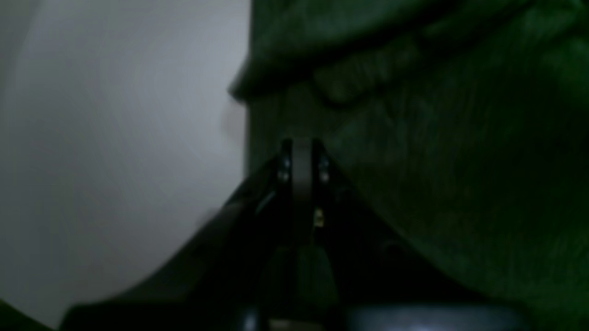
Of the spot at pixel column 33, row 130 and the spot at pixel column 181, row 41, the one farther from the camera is the spot at pixel column 33, row 130.
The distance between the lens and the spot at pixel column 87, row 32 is 6.0 inches.
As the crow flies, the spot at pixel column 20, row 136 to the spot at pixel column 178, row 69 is 5.2 inches.
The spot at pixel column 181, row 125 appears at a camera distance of 5.4 inches.
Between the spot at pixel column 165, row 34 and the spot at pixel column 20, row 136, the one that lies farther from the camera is the spot at pixel column 20, row 136.
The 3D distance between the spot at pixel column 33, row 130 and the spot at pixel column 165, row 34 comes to 4.7 inches.
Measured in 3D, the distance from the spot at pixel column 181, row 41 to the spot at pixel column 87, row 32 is 2.8 inches.
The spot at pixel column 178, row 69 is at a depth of 5.4 inches.
